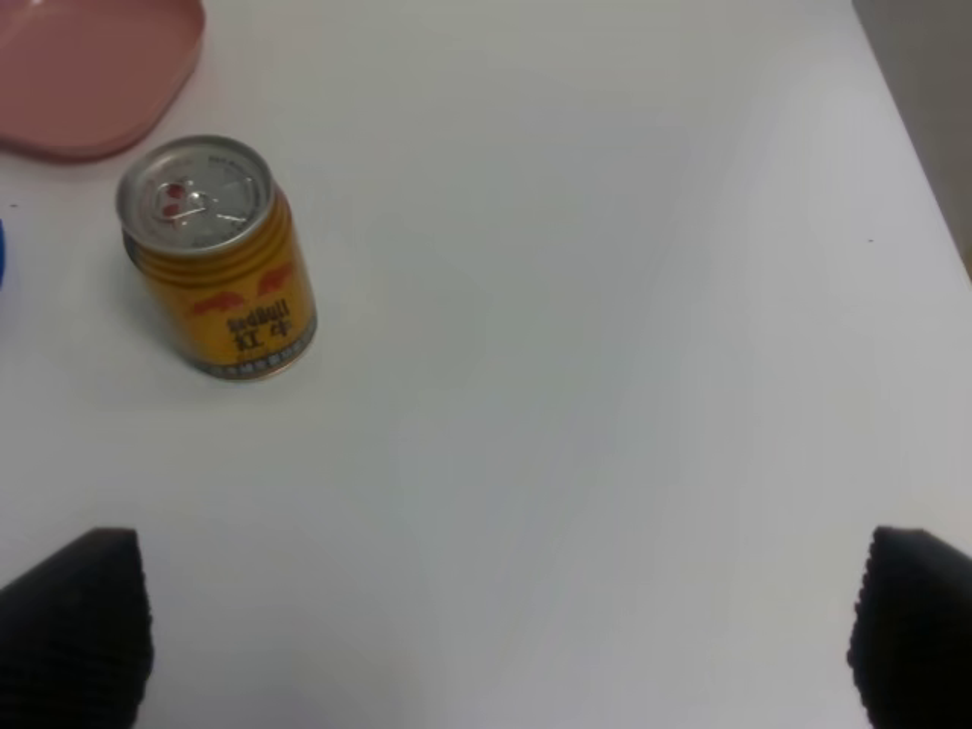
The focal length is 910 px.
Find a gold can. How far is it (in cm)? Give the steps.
Pixel: (227, 258)
Endpoints: (163, 146), (283, 366)
Apparent size = √((283 − 163)² + (366 − 146)²) = 251 px
Physical size ≈ 10.6 cm
Distance = focal length × physical size / apparent size = 910 × 10.6 / 251 = 38.4 cm
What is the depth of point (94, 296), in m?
0.438
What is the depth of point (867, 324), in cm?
43.6
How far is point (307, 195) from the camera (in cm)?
47.5
